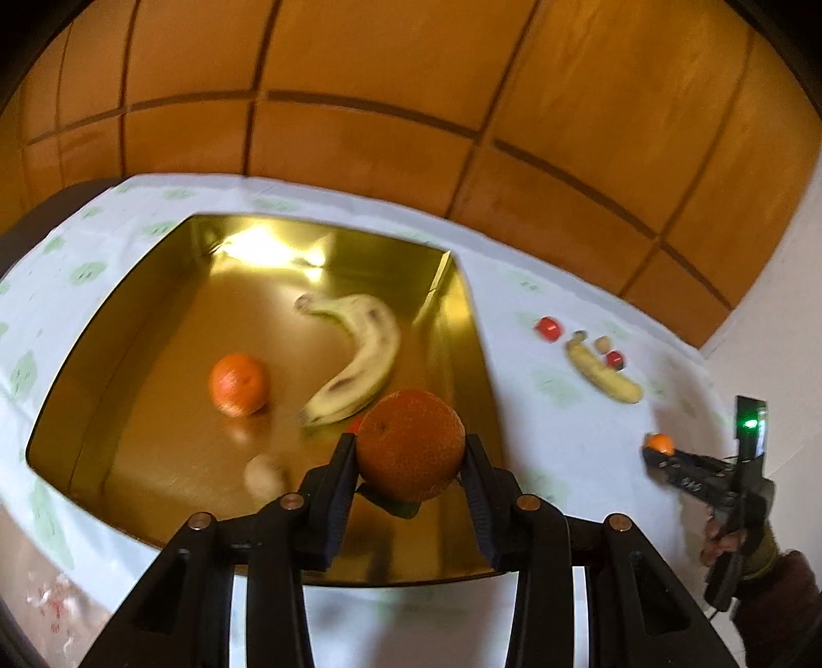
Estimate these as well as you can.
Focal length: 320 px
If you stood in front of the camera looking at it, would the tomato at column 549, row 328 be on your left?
yes
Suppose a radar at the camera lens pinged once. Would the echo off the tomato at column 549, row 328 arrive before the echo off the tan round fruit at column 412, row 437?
no
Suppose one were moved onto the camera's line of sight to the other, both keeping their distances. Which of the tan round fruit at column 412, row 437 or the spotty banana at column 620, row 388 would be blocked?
the spotty banana
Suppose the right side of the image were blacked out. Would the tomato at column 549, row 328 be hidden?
yes
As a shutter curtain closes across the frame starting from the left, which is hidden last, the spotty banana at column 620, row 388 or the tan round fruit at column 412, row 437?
the spotty banana
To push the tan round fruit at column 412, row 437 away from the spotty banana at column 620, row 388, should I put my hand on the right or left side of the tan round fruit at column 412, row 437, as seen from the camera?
right
